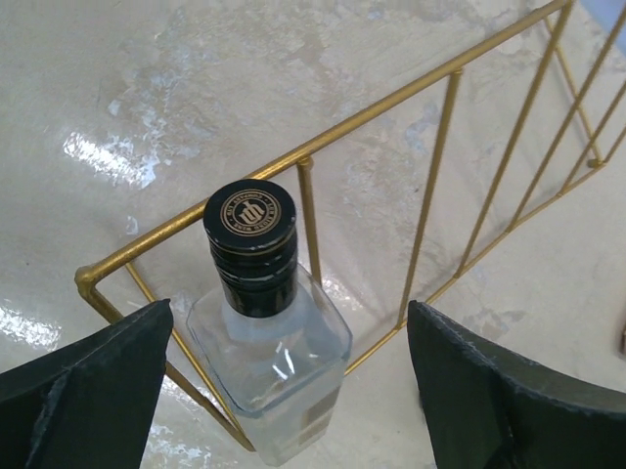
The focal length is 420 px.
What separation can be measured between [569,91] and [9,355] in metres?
0.62

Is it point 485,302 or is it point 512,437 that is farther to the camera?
point 485,302

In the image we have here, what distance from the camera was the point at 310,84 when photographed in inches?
14.91

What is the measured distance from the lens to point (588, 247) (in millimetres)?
520

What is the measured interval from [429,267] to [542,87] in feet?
0.84

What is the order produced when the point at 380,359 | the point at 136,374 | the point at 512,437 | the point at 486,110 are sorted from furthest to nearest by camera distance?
the point at 486,110
the point at 380,359
the point at 136,374
the point at 512,437

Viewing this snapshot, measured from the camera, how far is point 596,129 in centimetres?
51.2

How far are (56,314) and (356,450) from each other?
292 millimetres

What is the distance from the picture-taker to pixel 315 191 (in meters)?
0.38

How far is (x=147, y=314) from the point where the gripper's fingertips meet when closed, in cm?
4.7

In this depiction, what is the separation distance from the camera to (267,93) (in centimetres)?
36.4

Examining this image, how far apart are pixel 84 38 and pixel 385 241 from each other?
0.30m

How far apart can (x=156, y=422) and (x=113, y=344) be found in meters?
0.28

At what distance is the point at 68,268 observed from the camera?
0.31m

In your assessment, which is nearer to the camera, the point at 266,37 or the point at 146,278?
the point at 146,278

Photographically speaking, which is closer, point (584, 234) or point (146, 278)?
point (146, 278)

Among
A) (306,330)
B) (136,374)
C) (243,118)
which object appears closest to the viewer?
(136,374)

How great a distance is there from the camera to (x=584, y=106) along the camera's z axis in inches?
20.25

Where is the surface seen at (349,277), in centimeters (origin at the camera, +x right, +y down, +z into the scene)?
(3.4, 4.0, 39.7)

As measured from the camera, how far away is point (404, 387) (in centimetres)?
42.1

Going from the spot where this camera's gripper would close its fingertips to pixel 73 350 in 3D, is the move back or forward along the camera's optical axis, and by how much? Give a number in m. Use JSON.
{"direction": "back", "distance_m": 0.051}

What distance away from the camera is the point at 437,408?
11.3 cm

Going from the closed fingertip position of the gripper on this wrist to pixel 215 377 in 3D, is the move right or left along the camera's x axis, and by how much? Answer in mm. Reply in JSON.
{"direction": "left", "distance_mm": 34}

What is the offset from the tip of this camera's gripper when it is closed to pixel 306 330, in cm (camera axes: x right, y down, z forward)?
(0.6, 1.8, 4.1)

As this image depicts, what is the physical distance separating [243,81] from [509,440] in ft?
1.12

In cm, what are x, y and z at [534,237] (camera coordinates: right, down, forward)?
(25.7, 0.4, 48.5)

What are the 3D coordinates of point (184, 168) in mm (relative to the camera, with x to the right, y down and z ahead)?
(-104, -53, 339)
